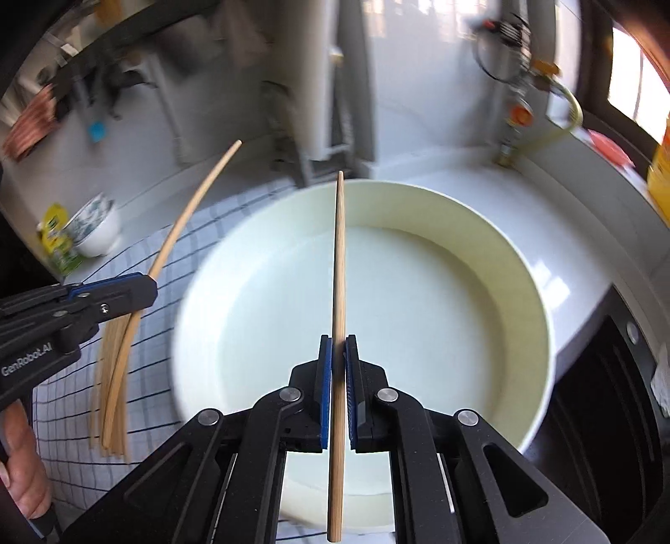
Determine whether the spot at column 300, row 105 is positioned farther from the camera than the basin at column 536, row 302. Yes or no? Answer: Yes
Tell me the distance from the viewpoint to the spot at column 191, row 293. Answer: 19.0 centimeters
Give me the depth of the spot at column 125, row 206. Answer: 42.3 centimeters
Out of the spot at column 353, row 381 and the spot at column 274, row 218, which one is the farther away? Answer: The spot at column 274, row 218
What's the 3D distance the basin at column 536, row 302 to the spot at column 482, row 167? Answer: 35.6 centimeters
